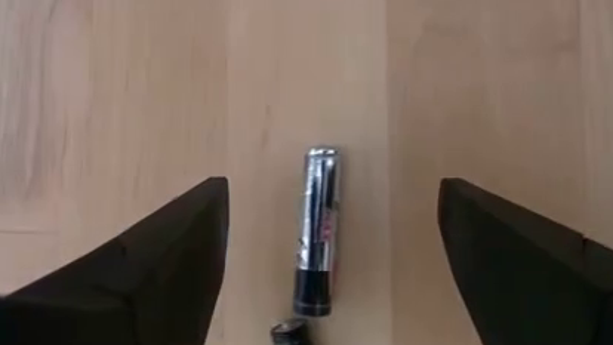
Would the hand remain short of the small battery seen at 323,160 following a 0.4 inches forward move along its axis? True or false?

true

